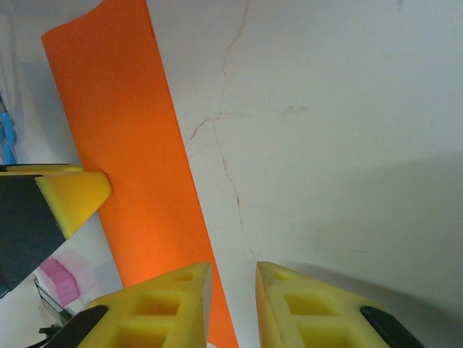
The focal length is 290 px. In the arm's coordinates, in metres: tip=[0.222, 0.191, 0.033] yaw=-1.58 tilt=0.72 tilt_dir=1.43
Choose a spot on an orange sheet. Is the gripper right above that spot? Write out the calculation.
Orange sheet: pixel (103, 56)
Going straight down, the gripper lands at: (274, 244)
Error right in the image ≈ -0.109 m
Error up in the image ≈ 0.069 m
Image right, in the arm's axes = (cos(yaw), sin(yaw)) = (cos(-1.58), sin(-1.58)) = (-0.009, -1.000)
Image up, in the arm's axes = (-sin(yaw), cos(yaw)) = (1.000, -0.009)
Move = error right · image right + error up · image up = -0.109 · (-0.009, -1.000) + 0.069 · (1.000, -0.009) = (0.070, 0.108) m
New position = tip + move = (0.222, 0.191) + (0.070, 0.108) = (0.292, 0.299) m
Length of the move = √(0.070² + 0.108²) = 0.129 m
Lined up (within 0.02 m)? 0.129 ≥ 0.02, so no
